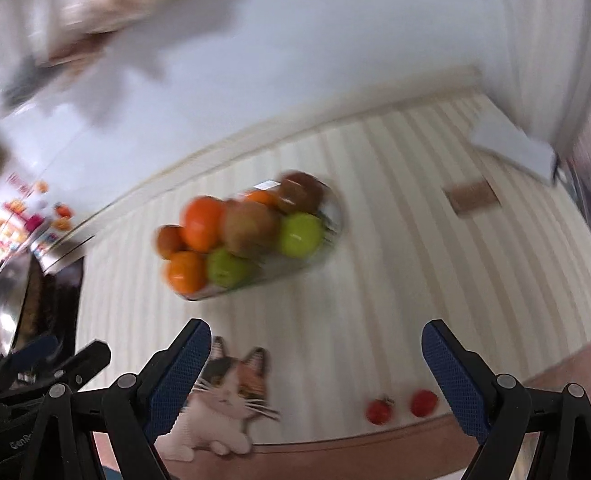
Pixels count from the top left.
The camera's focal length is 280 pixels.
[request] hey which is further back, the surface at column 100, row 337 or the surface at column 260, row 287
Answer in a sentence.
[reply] Of the surface at column 100, row 337 and the surface at column 260, row 287, the more remote from the camera is the surface at column 100, row 337.
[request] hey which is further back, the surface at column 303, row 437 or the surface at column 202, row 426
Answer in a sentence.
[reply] Of the surface at column 303, row 437 and the surface at column 202, row 426, the more remote from the camera is the surface at column 202, row 426.
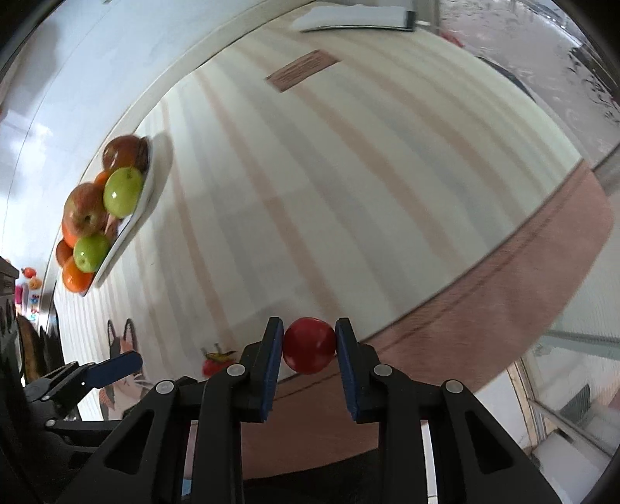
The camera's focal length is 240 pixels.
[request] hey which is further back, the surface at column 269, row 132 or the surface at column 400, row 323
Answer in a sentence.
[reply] Of the surface at column 269, row 132 and the surface at column 400, row 323, the more remote from the camera is the surface at column 269, row 132.
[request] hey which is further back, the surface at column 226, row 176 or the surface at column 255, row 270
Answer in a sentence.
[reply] Of the surface at column 226, row 176 and the surface at column 255, row 270, the more remote from the camera is the surface at column 226, row 176.
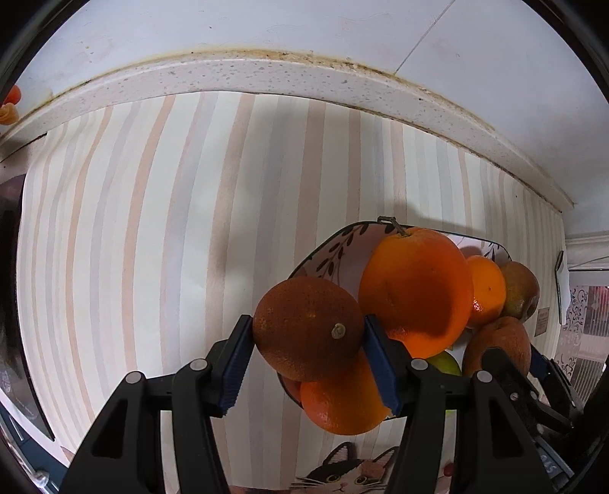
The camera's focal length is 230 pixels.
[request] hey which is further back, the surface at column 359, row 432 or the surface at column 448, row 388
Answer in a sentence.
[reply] Of the surface at column 359, row 432 and the surface at column 448, row 388, the more remote from the camera is the surface at column 359, row 432.
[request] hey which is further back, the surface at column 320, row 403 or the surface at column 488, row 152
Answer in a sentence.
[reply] Of the surface at column 320, row 403 and the surface at column 488, row 152, the more remote from the camera is the surface at column 488, row 152.
